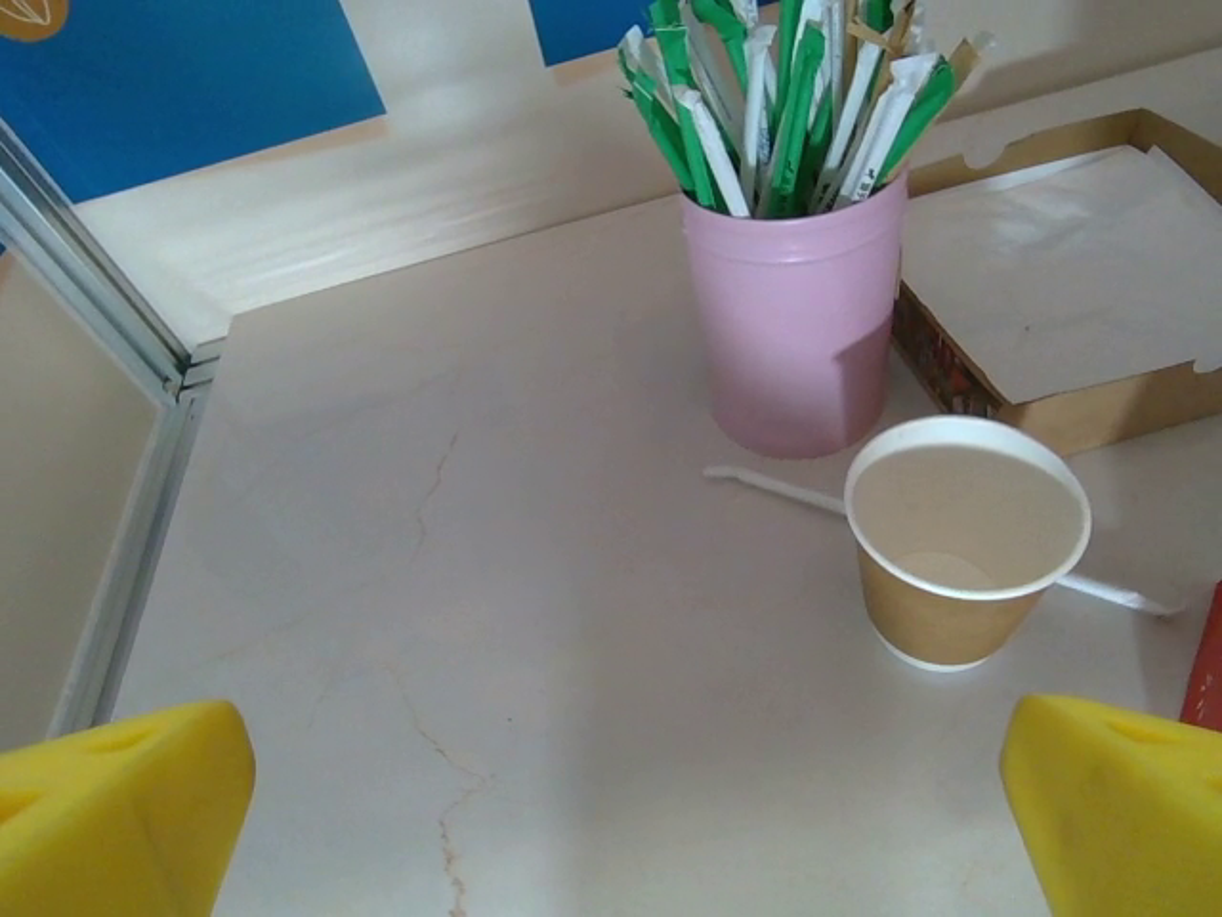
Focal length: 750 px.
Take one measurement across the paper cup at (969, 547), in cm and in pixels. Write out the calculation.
Physical span ≈ 8.8 cm
Edge pixels: (862, 449), (1034, 607)
Apparent span = √((1034 - 862)² + (607 - 449)²) = 234 px
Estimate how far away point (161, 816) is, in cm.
7.8
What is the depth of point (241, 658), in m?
0.423
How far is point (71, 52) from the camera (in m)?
0.501
